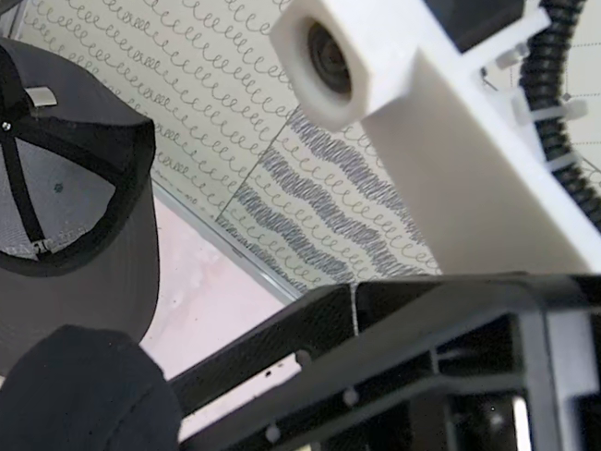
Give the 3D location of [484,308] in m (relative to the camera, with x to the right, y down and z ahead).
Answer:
(0.030, 0.014, 0.117)

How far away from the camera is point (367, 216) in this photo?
0.701 meters

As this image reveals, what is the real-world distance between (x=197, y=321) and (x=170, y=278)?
47mm

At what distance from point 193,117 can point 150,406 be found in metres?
0.623

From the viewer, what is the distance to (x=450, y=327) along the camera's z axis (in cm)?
11.6

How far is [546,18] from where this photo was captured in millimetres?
155

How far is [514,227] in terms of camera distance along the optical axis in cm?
15.2

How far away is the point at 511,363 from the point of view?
0.115 metres

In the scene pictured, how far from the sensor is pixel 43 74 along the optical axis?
1.497 ft

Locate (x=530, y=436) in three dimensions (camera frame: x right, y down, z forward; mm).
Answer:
(37, 33, 114)

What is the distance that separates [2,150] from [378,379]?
0.497 metres

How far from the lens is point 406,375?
0.391 ft

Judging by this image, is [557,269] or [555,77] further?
[555,77]

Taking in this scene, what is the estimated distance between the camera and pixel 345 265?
0.738m

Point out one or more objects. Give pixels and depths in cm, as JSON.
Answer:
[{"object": "grey cap", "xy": [34, 184], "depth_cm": 53.0}]

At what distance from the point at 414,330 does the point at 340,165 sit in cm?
56.8
